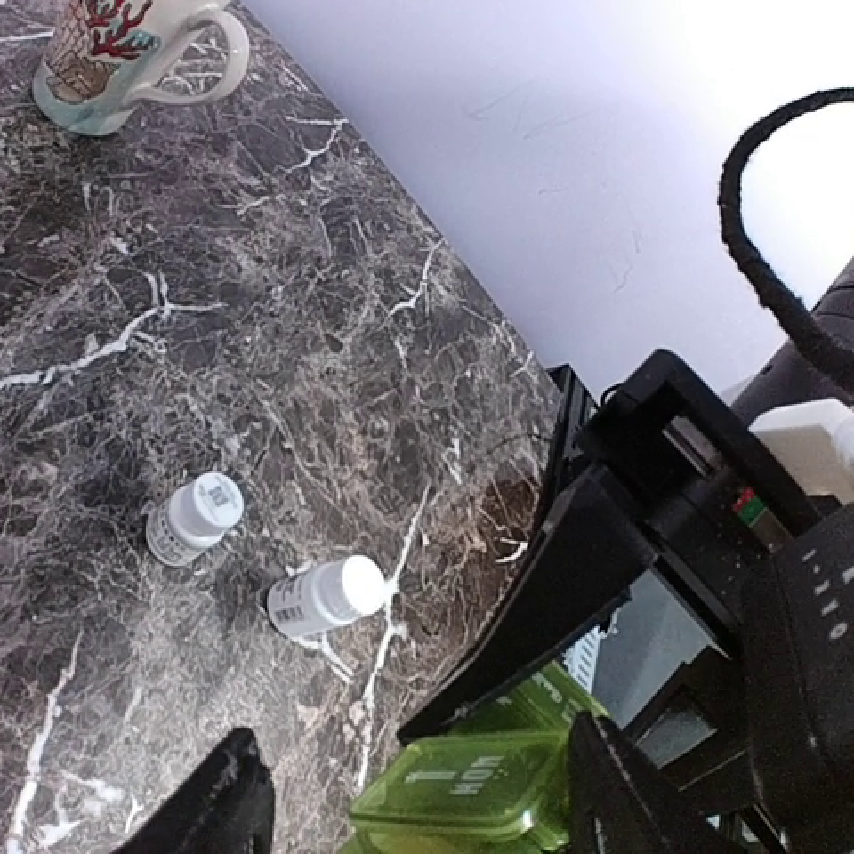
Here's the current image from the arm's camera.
hand lateral shift for the cream mug	Left 6.8 in
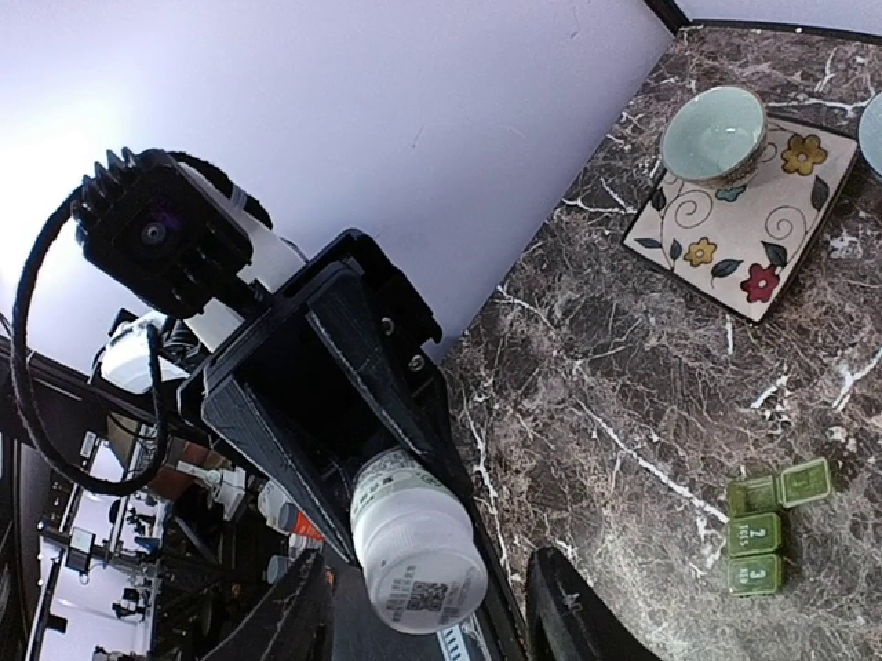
hand lateral shift for the flowered square plate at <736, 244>	Right 11.3 in
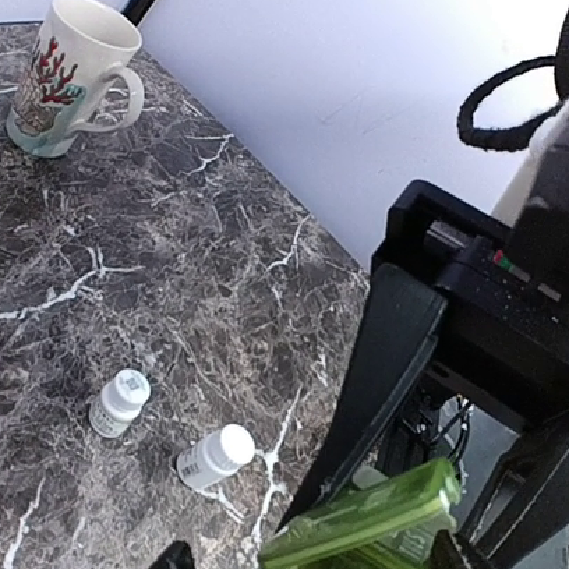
hand lateral shift for the cream mug	Left 7.2 in
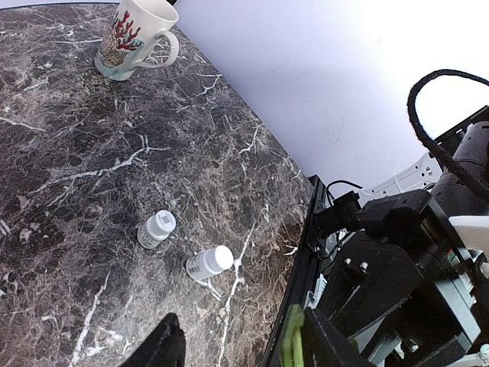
hand lateral shift for the small white bottle at <208, 264>	Left 1.5 in
